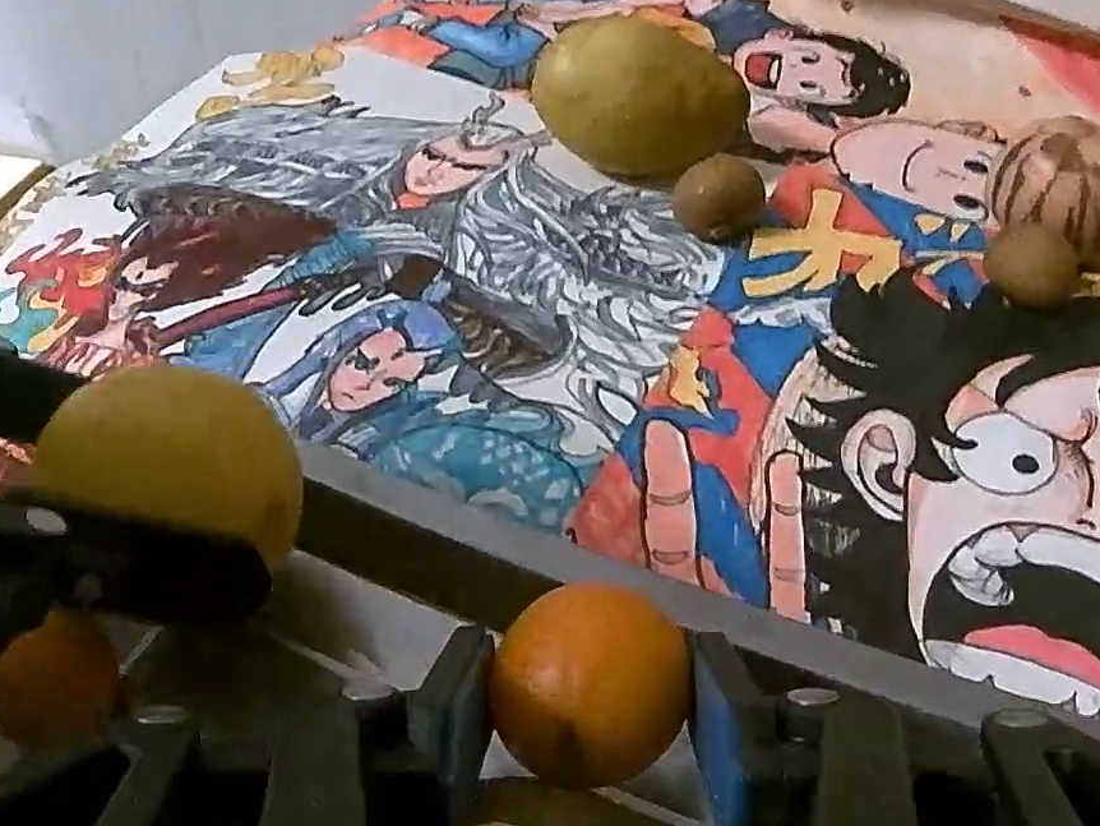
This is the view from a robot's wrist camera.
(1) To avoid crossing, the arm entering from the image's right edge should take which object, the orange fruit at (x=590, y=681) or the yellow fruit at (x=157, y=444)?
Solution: The orange fruit
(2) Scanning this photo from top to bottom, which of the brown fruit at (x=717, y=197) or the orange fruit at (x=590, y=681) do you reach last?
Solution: The orange fruit
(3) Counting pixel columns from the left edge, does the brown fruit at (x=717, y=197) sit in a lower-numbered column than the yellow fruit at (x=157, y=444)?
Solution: No
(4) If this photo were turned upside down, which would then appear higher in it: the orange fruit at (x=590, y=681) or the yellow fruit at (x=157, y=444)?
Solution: The orange fruit
